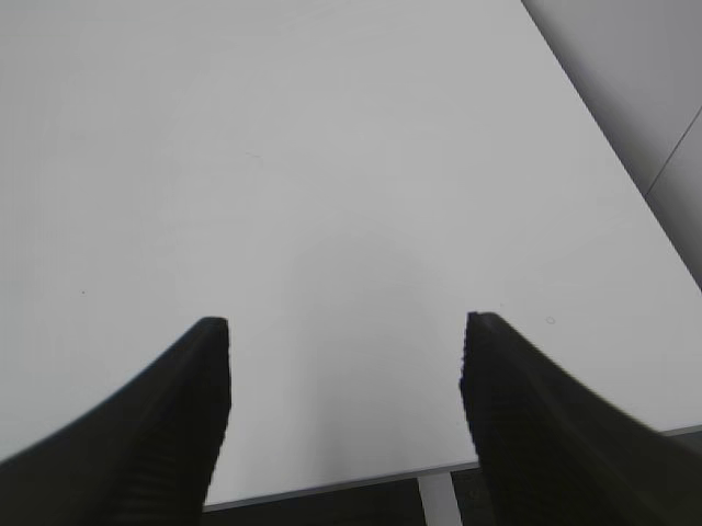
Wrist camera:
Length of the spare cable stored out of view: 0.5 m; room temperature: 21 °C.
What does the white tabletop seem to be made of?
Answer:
Smooth laminate or painted board
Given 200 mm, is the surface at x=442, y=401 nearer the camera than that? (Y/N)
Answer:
N
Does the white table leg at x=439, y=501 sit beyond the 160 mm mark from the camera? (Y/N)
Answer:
Y
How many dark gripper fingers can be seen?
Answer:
Two
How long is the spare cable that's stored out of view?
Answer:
The spare cable is 0.5 m long.
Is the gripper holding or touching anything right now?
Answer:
No, nothing
